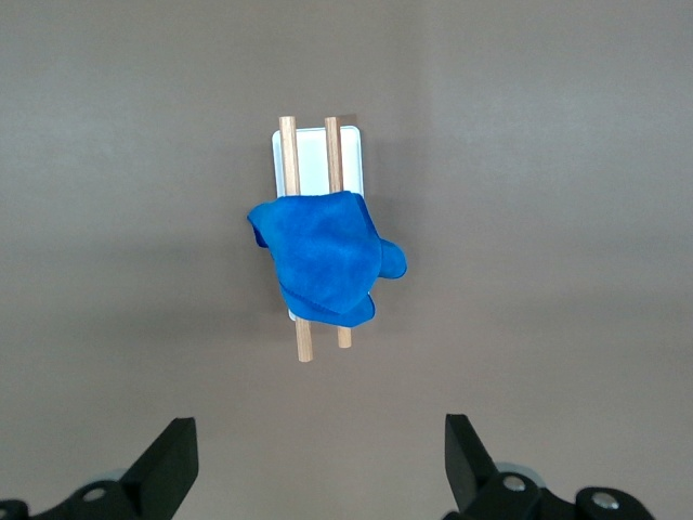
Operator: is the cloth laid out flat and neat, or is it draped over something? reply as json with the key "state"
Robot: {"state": "draped over something"}
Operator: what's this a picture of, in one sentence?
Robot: it's a view past two black gripper fingers of a blue cloth lying over two wooden sticks and a whitish object on a plain grey surface.
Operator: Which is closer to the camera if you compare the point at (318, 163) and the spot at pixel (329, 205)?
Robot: The spot at pixel (329, 205).
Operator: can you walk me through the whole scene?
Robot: a blue cloth is draped over a pale, rounded-corner object and two wooden sticks that poke out at both ends. it all sits on a plain greyish surface with nothing else around it. two black gripper fingers reach in from the bottom corners.
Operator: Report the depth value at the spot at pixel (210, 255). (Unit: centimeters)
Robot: 53.6 centimeters.
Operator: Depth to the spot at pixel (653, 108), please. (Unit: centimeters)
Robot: 50.7 centimeters.
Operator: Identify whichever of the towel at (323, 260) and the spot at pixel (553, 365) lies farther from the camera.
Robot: The spot at pixel (553, 365).
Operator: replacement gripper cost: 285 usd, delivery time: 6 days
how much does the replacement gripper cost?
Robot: 285 usd
